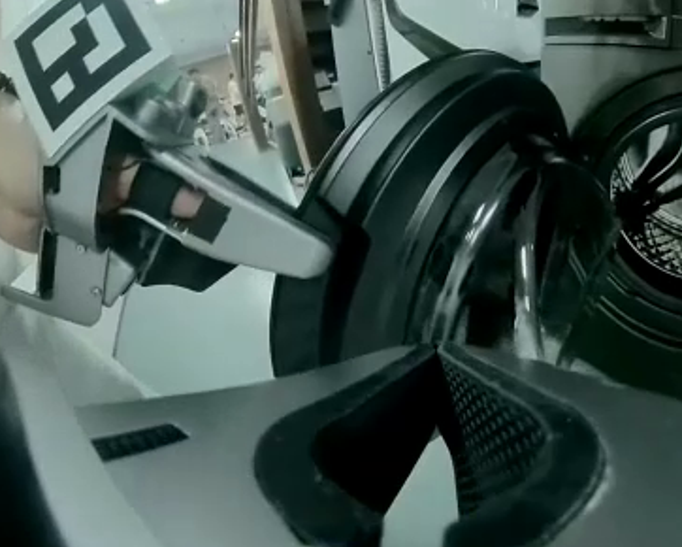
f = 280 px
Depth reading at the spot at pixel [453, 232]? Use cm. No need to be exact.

about 15 cm

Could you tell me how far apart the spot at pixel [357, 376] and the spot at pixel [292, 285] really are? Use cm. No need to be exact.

about 9 cm

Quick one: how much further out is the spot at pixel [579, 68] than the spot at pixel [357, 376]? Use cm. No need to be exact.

about 15 cm

